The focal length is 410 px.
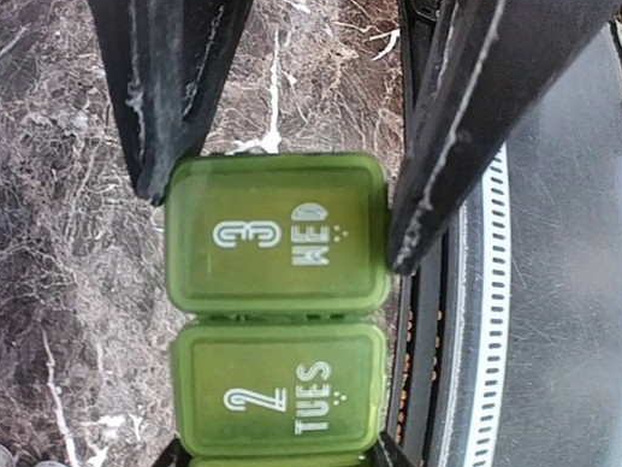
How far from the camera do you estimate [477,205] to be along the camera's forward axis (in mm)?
351

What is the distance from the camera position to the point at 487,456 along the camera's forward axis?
0.320 meters

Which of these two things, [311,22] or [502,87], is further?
[311,22]

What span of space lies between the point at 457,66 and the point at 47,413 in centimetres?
26.8

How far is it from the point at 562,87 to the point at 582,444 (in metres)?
0.452

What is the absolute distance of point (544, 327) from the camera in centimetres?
37.0

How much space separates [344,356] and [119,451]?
0.710 ft

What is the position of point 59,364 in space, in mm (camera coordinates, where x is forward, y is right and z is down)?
(208, -150, 79)

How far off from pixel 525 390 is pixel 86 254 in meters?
0.395

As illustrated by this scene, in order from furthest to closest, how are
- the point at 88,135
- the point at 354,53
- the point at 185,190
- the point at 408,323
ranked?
the point at 354,53 > the point at 408,323 > the point at 88,135 > the point at 185,190

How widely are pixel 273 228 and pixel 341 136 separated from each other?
9.87 inches

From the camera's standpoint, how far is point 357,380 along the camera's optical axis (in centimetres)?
7.6

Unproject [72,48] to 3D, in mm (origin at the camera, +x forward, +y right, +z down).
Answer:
(238, -166, -132)

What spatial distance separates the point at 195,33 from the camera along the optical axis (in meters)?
0.072

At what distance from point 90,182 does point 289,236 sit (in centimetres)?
21.2

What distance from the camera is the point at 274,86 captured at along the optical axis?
0.294 metres

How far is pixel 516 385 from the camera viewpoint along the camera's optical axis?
344 millimetres

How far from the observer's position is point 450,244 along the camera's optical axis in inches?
13.05

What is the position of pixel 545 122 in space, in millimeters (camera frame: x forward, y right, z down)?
(426, 281, -130)

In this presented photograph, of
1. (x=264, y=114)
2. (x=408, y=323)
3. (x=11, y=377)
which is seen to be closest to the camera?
(x=11, y=377)

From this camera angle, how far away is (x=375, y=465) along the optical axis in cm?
8.2

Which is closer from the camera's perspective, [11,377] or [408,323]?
[11,377]

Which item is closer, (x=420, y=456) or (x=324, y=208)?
(x=324, y=208)
